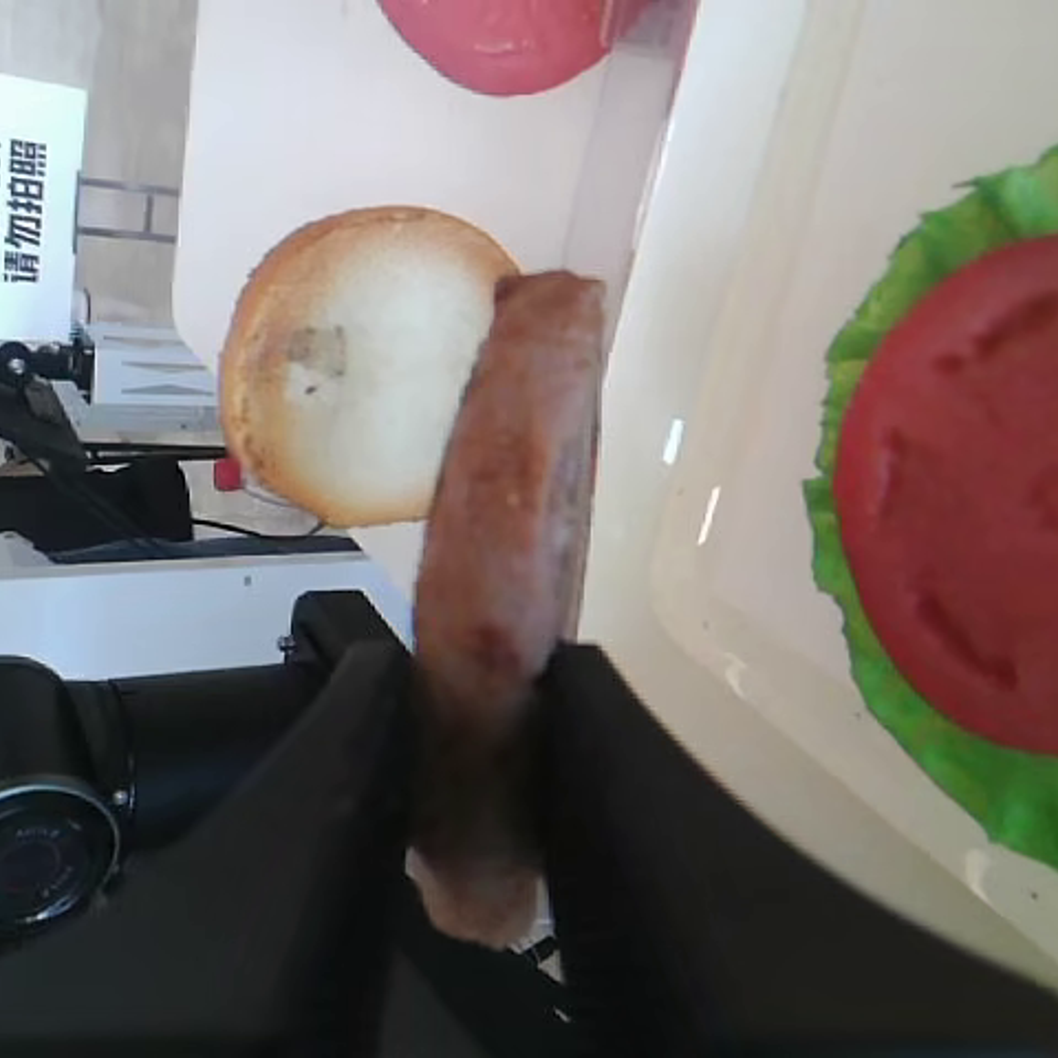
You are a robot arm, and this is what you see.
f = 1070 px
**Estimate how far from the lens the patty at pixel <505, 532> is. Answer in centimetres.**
It's about 11.0 centimetres away.

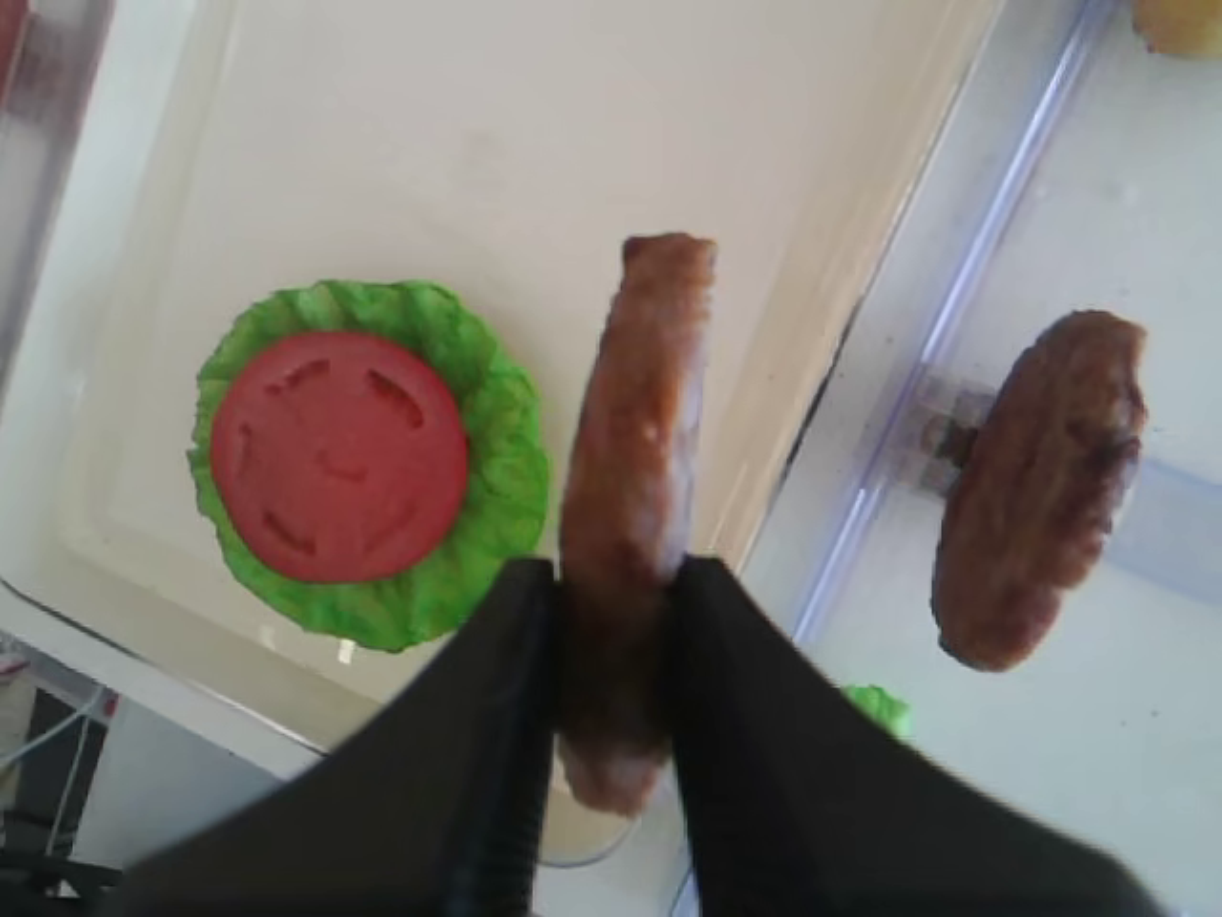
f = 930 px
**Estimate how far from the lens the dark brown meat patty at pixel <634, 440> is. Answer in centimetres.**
It's about 10.9 centimetres away.

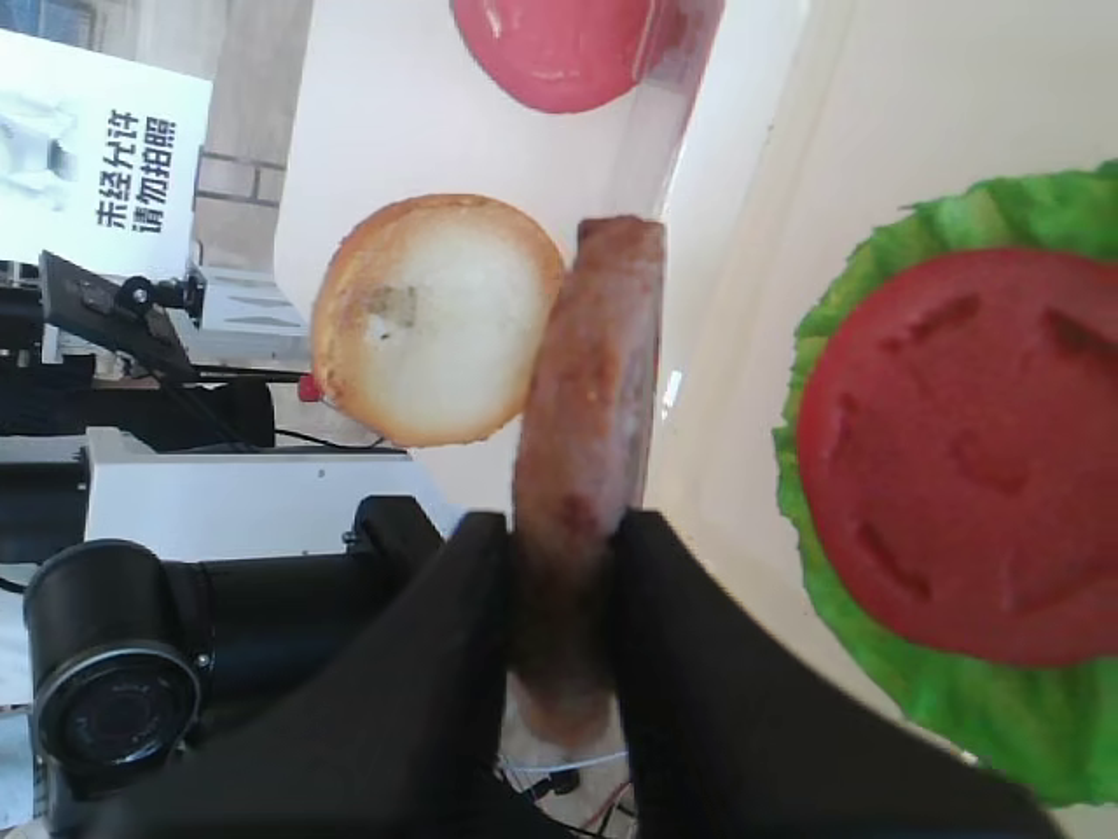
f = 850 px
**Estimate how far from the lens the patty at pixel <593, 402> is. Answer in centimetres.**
It's about 11.0 centimetres away.

